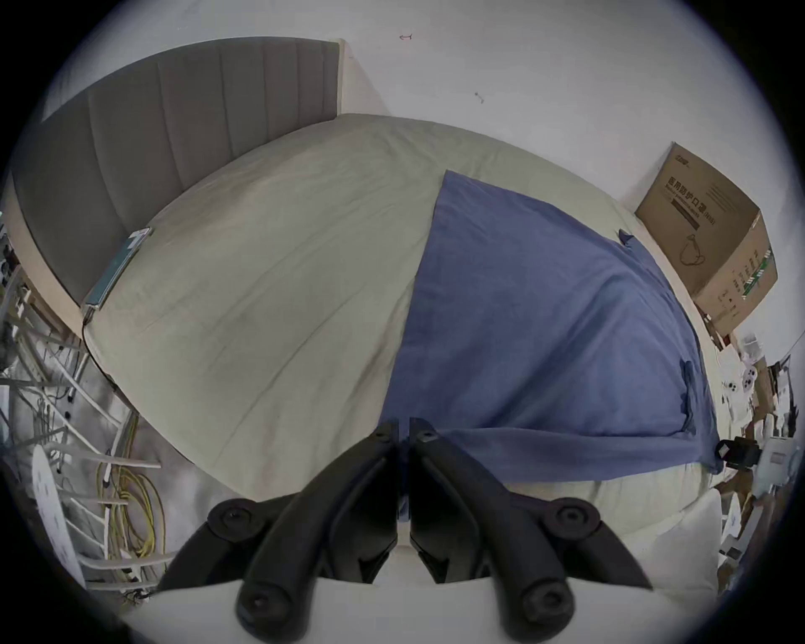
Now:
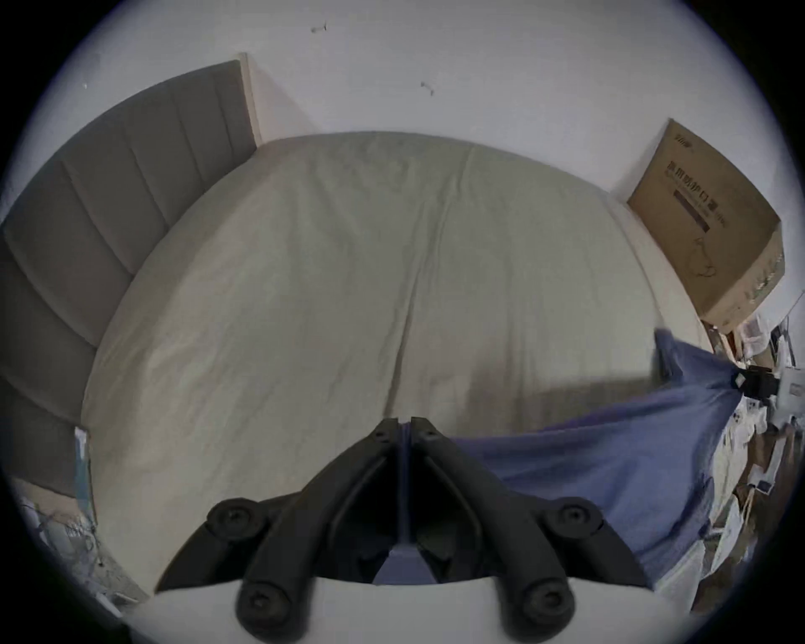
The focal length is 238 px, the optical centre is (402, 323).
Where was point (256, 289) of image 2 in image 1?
[365, 163]
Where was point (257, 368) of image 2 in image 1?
[369, 186]
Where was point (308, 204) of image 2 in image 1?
[394, 142]
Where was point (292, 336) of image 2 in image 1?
[394, 179]
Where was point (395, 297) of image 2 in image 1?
[458, 180]
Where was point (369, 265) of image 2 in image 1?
[441, 168]
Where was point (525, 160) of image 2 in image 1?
[547, 161]
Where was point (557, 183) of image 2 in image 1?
[570, 178]
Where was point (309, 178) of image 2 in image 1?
[391, 133]
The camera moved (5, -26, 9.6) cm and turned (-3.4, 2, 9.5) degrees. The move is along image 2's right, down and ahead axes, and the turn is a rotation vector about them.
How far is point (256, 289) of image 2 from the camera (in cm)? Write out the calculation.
In image 1: (365, 163)
Lens distortion: too large to triangulate
Estimated depth ≈ 25.8 cm
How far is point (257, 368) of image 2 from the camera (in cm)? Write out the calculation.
In image 1: (369, 186)
Lens distortion: too large to triangulate
Estimated depth ≈ 21.0 cm
